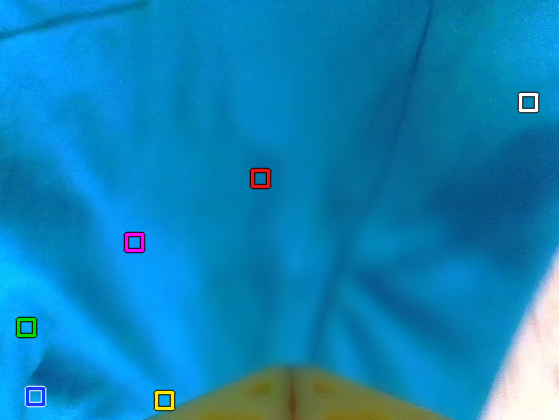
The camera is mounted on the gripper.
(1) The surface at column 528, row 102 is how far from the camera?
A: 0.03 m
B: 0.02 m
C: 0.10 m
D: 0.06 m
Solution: C: 0.10 m
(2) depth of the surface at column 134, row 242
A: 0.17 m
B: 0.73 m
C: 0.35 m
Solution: A: 0.17 m
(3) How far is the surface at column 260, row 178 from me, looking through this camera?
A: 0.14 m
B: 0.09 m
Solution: A: 0.14 m
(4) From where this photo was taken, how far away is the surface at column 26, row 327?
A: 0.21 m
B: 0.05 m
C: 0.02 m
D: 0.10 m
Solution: A: 0.21 m
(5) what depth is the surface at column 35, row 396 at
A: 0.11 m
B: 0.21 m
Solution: B: 0.21 m
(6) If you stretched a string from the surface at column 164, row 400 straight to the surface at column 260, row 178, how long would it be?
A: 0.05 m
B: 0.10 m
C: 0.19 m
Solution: B: 0.10 m
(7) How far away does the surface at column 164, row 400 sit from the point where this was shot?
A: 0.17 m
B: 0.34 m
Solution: A: 0.17 m
